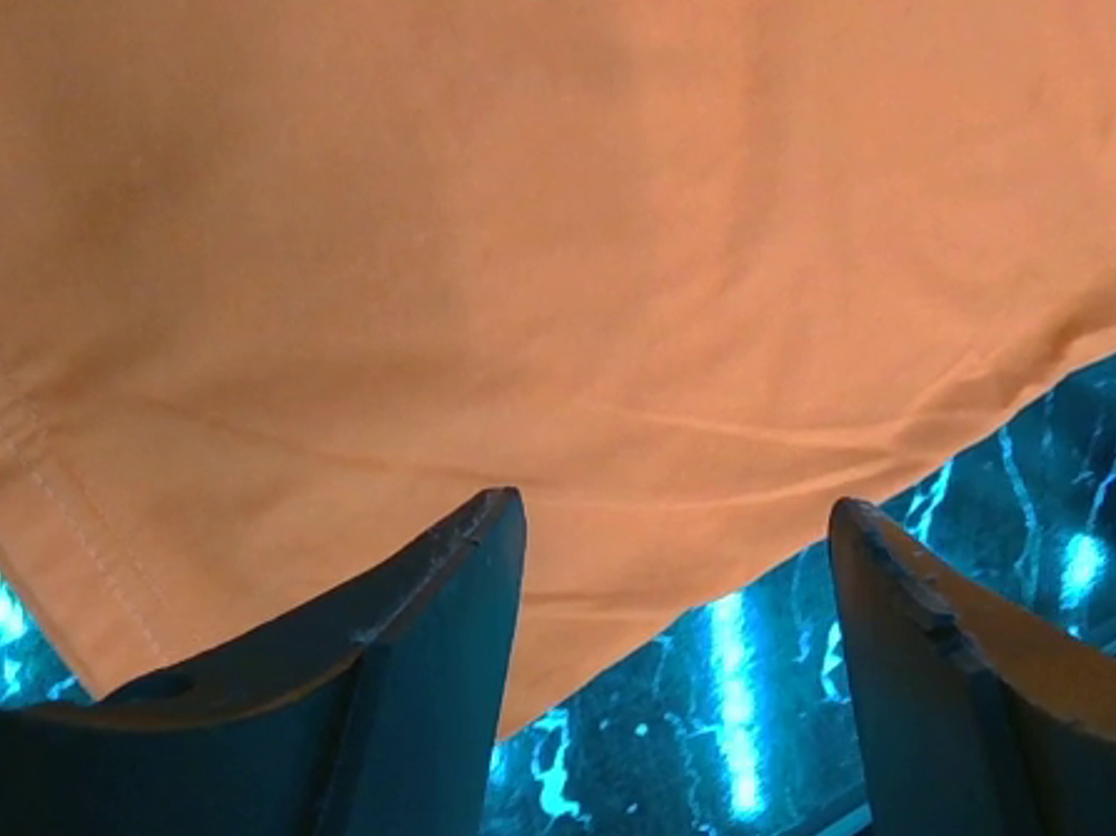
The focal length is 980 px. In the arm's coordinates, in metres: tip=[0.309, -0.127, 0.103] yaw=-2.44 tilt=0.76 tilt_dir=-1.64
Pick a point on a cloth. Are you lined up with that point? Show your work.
Cloth: pixel (660, 158)
Going straight down, the gripper lands at: (455, 358)
Error right in the picture ≈ 0.053 m
Error up in the picture ≈ 0.041 m
Picture right, in the arm's axes = (cos(yaw), sin(yaw)) = (cos(-2.44), sin(-2.44)) = (-0.764, -0.645)
Picture up, in the arm's axes = (-sin(yaw), cos(yaw)) = (0.645, -0.764)
Move = error right * picture right + error up * picture up = 0.053 * (-0.764, -0.645) + 0.041 * (0.645, -0.764) = (-0.014, -0.066) m
Target = tip + move = (0.309, -0.127) + (-0.014, -0.066) = (0.295, -0.193) m
Distance to move = sqrt((-0.014)^2 + (-0.066)^2) = 0.067 m
Lined up (within 0.02 m)? 0.067 >= 0.02, so no
